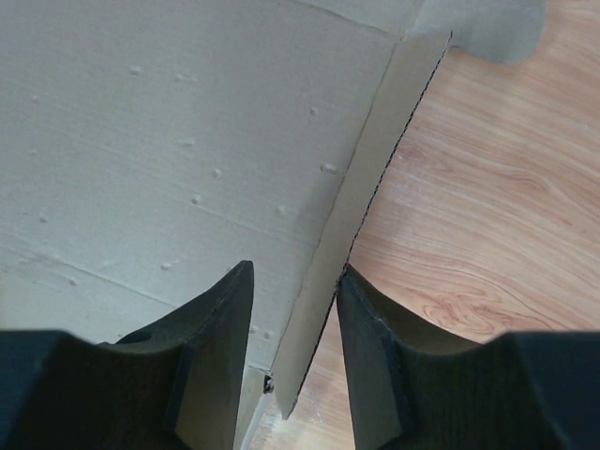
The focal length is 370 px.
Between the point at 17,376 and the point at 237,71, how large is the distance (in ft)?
0.605

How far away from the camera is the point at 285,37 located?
0.182m

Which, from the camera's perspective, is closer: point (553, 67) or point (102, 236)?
point (553, 67)

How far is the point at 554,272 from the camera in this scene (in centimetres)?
20.7

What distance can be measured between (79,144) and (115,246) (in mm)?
64

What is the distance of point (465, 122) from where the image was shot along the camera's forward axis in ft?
0.603

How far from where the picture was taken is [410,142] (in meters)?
0.192

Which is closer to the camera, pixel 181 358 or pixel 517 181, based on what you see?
pixel 181 358

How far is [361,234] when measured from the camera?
0.716 ft

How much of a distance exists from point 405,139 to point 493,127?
1.70 inches

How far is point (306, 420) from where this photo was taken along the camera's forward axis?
289 mm

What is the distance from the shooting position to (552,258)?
204 mm

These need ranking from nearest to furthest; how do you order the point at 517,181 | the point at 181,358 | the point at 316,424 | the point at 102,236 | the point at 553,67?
the point at 181,358 → the point at 553,67 → the point at 517,181 → the point at 102,236 → the point at 316,424

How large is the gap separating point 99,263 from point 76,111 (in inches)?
3.70

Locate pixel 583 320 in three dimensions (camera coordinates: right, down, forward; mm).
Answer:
(171, 58, 216)

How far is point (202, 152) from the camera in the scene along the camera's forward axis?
206 mm

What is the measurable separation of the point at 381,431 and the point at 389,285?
15.7 cm

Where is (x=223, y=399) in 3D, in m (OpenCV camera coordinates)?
(-0.020, 0.048, 0.097)

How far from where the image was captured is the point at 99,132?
209 mm

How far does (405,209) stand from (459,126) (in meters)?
0.052

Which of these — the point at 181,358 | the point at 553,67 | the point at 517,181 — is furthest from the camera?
the point at 517,181

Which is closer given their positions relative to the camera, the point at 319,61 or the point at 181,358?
the point at 181,358

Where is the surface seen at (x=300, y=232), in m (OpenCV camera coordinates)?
(0.002, 0.006, 0.216)
